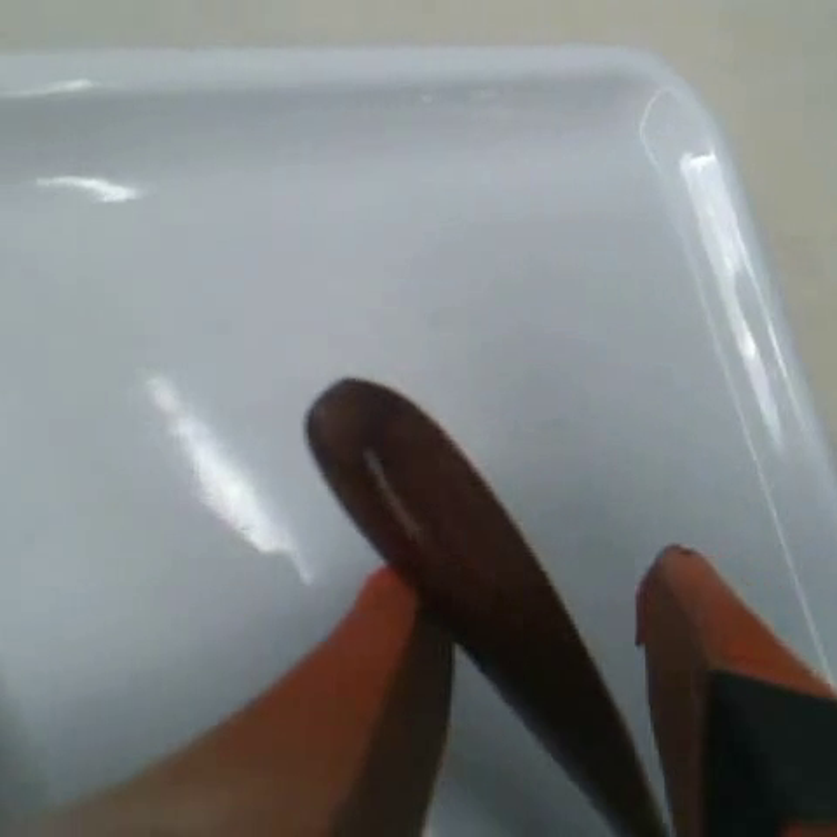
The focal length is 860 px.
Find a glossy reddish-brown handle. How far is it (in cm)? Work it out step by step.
Position in the image: (405, 483)
Endpoints: (458, 642), (543, 572)
Span in pixels = sqrt((543 - 458)**2 + (642 - 572)**2) = 110 px
True span ~ 1.3 cm
Depth = focal length * true span / span in pixels = 860 * 1.3 / 110 = 10.2 cm
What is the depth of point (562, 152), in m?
0.189
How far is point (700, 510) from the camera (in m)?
0.193
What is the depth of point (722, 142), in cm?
21.1
